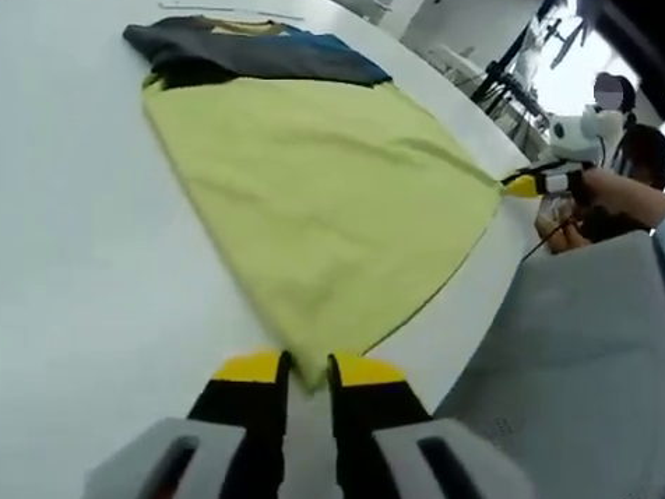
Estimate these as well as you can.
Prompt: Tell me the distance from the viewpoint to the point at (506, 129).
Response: Approximately 172.3 cm.

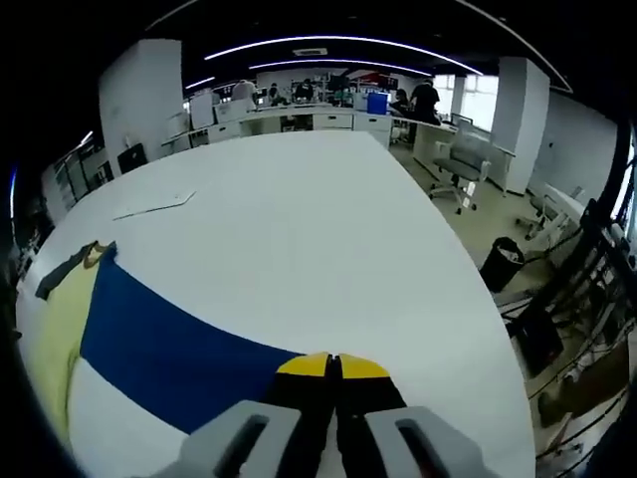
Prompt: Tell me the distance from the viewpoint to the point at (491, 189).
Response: Approximately 244.6 cm.

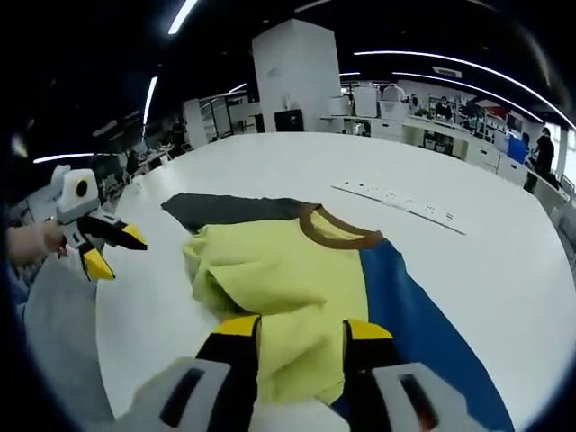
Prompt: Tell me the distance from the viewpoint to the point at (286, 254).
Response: Approximately 25.1 cm.

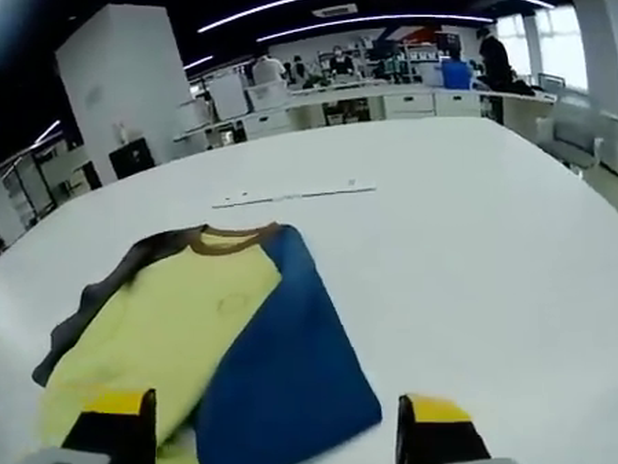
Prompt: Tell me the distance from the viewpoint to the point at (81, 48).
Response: Approximately 191.7 cm.

